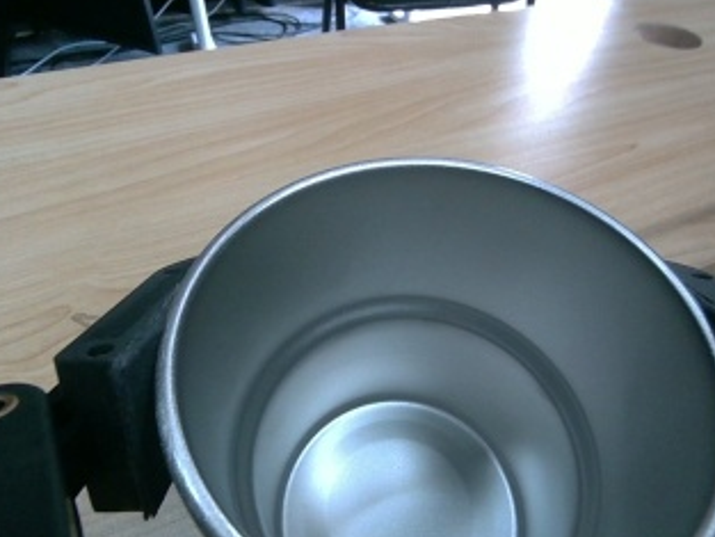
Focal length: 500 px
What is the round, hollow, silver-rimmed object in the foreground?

It is a metal cup, seen from above.

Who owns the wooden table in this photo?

Can't tell from the photo.

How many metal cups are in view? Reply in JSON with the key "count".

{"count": 1}

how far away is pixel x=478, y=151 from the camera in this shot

25.0 cm

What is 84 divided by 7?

84 divided by 7 is 12.

